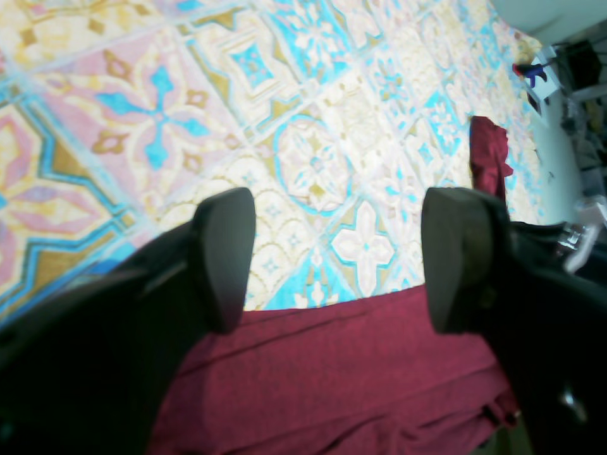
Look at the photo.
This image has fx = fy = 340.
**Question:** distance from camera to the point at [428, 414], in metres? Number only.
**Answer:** 0.305

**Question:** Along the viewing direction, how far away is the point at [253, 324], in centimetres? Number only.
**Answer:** 22.9

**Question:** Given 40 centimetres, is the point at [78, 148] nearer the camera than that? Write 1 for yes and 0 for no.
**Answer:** 1

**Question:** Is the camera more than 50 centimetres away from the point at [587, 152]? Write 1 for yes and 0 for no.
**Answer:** 1

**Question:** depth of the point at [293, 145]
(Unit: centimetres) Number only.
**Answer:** 28.1

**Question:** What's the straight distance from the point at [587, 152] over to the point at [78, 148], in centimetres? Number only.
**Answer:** 143.7

